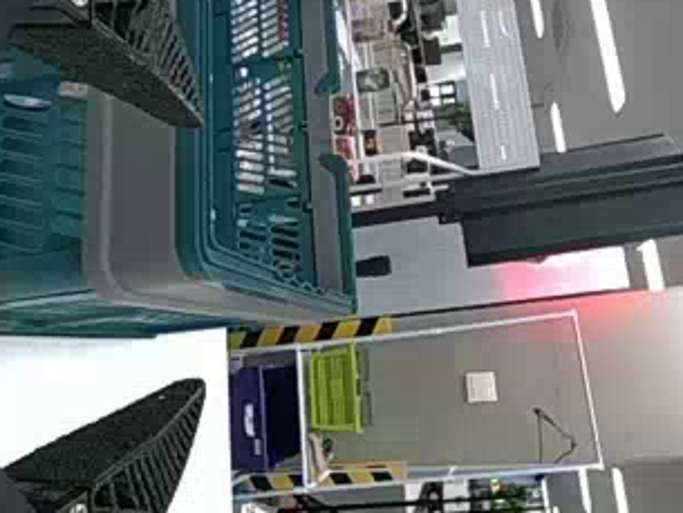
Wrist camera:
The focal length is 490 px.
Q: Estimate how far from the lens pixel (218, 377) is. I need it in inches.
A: Its depth is about 28.8 inches.
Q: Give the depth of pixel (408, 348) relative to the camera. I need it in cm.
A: Depth: 218.7 centimetres.
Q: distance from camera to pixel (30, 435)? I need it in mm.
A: That's 450 millimetres.
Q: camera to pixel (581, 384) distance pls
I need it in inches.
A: Looks like 76.5 inches.
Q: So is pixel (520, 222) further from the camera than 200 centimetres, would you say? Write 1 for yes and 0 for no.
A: 0
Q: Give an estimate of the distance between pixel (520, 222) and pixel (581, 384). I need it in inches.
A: It's about 36.2 inches.
